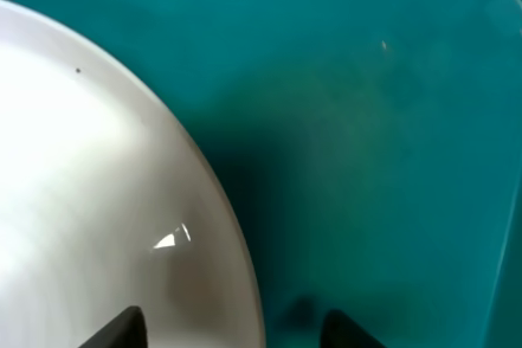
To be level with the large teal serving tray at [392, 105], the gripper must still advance 4.0 centimeters.
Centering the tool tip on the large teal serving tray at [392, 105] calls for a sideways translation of 4.7 centimeters to the right.
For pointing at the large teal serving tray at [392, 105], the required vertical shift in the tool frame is up.
